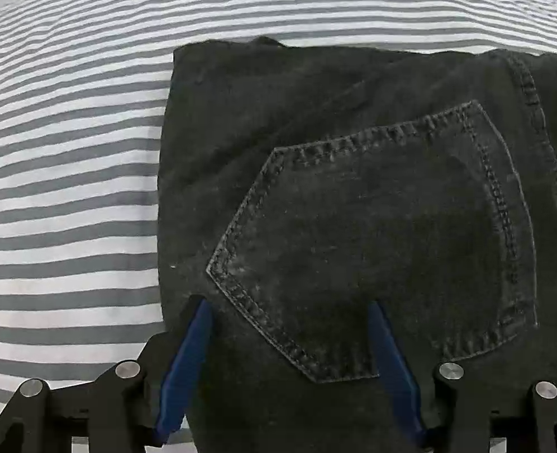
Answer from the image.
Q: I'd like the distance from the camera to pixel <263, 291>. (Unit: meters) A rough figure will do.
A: Around 0.13m
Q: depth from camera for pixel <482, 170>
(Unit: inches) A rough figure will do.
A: Around 5in
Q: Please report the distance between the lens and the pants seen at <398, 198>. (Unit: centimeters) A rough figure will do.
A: Around 14cm
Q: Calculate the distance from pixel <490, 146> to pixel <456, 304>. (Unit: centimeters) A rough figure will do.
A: Around 8cm
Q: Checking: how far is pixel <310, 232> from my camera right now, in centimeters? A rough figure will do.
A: Around 13cm
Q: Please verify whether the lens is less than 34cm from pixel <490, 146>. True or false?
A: True
